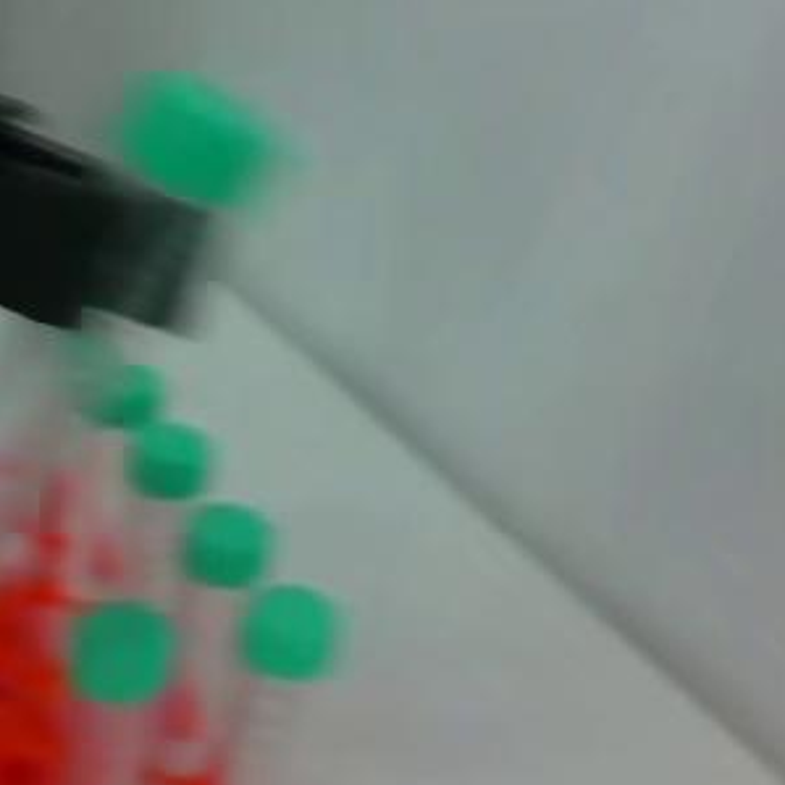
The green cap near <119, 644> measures 1.9 centimetres across.
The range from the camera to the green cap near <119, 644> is 29.9 centimetres.
